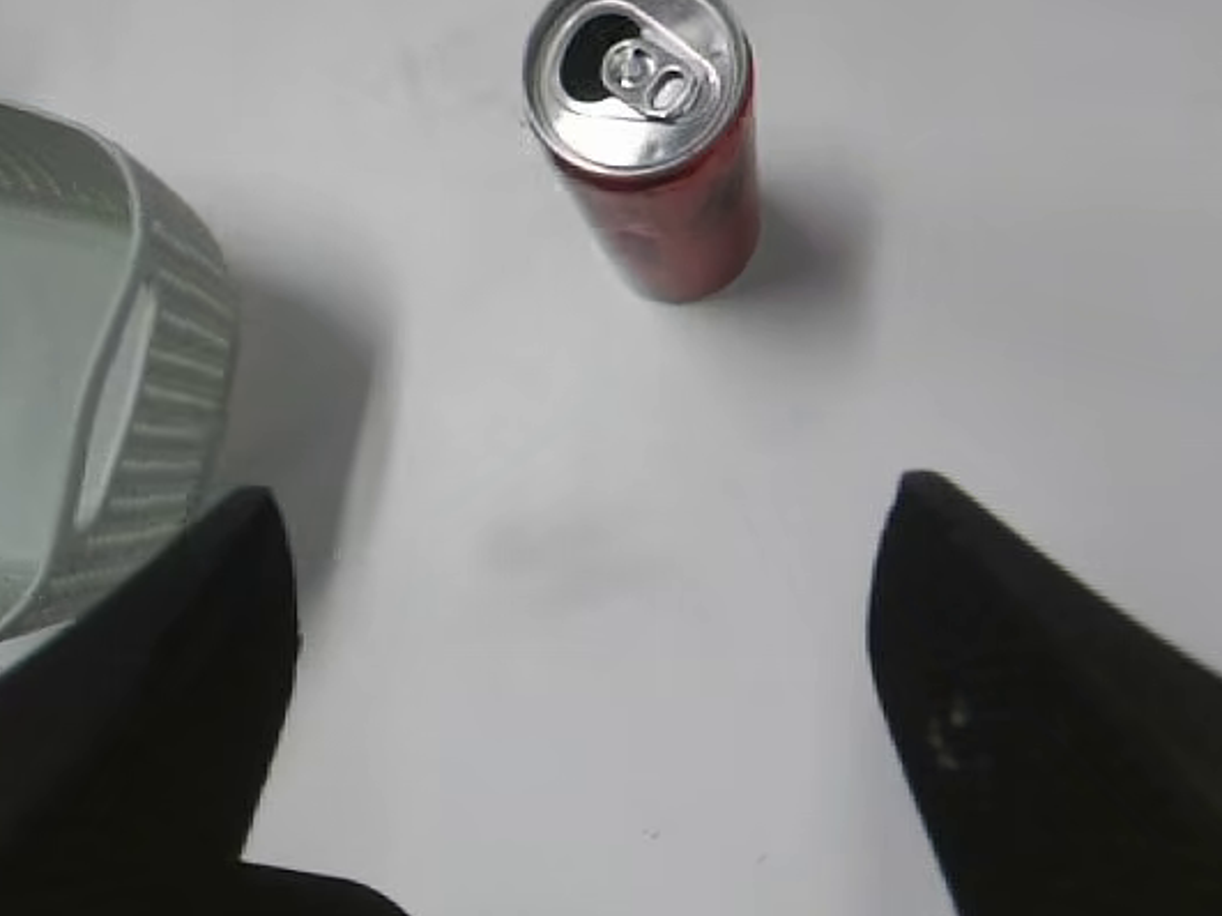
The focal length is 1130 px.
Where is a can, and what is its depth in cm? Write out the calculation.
Position in the image: (640, 65)
Endpoints: (567, 182), (751, 72)
Size in the image = √((751 − 567)² + (182 − 72)²) = 214 px
Real size ≈ 5.0 cm
Distance = focal length × real size ÷ size in the image = 1130 × 5.0 ÷ 214 = 26.4 cm
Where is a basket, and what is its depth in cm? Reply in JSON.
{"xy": [47, 307], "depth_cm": 43.5}
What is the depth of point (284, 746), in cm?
38.6
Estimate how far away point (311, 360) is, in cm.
41.4
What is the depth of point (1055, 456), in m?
0.364
